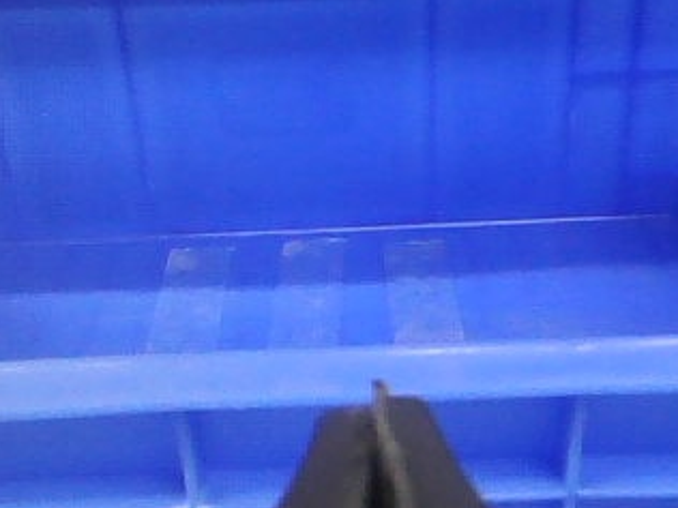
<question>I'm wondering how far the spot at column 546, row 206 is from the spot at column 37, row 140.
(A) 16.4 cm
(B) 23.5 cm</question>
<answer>(B)</answer>
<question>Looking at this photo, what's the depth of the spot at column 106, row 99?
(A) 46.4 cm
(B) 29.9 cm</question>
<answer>(A)</answer>
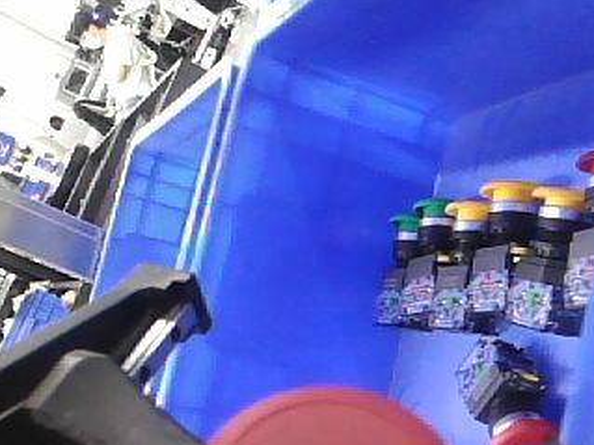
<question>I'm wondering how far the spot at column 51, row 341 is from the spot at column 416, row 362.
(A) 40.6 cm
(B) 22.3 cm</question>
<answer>(A)</answer>
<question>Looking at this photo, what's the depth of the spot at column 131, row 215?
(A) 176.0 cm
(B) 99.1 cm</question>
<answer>(B)</answer>
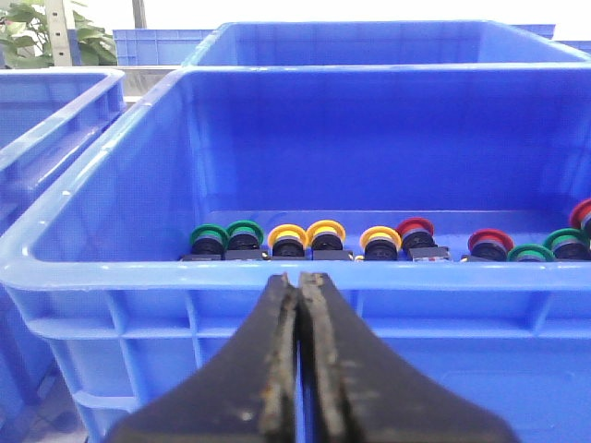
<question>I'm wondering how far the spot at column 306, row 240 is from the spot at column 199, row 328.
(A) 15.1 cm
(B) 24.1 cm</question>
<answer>(B)</answer>
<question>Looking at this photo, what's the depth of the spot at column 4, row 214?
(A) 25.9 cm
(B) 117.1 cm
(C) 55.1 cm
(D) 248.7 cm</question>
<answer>(A)</answer>
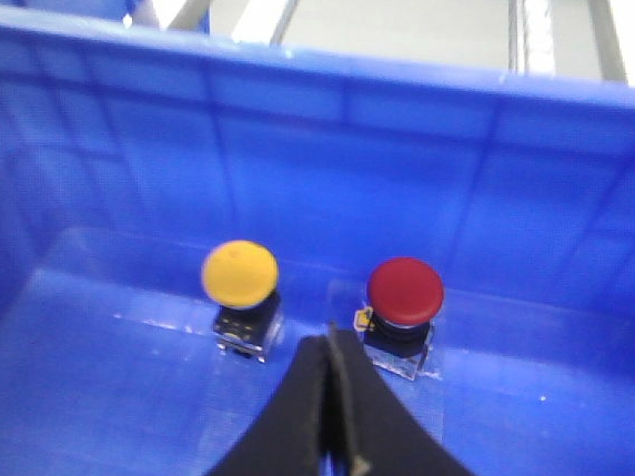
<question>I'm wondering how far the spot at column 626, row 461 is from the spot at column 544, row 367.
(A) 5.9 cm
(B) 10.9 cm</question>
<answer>(A)</answer>
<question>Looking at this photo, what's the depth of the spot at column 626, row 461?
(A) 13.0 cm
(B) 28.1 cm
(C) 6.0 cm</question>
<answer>(B)</answer>
